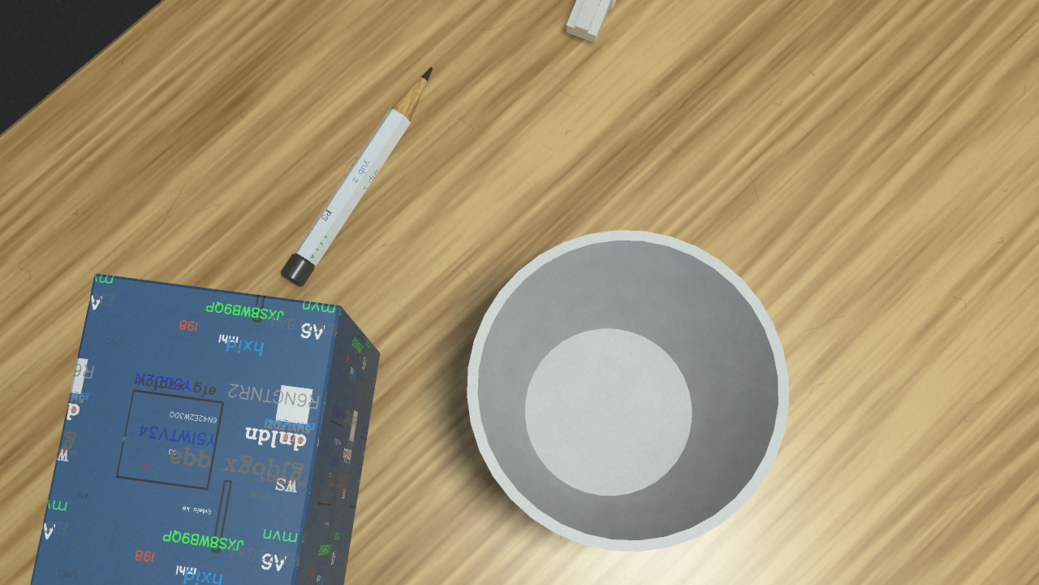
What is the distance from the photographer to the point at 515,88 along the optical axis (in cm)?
42.7

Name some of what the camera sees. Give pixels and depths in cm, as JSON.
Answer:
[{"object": "cup", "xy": [627, 391], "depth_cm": 40.2}]

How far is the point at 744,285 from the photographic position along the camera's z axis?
33.3 centimetres

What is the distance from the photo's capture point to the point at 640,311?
38.7cm

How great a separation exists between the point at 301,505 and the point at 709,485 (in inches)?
4.79

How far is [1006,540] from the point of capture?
396 mm

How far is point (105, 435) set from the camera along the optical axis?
0.310m

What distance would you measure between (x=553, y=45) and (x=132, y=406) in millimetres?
206

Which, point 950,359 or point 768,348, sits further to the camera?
point 950,359

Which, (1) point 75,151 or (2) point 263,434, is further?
(1) point 75,151

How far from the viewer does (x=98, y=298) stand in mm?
317

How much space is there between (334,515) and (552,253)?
0.104 metres

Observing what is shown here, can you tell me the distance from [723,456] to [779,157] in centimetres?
12.3

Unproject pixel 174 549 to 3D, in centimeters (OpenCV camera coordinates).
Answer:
(-9.0, 6.7, 30.5)

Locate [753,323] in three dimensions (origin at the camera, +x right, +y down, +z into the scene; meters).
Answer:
(0.067, 0.009, 0.336)

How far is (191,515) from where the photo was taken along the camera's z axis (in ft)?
1.004

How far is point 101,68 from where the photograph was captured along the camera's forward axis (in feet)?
1.408

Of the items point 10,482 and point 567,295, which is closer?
point 567,295
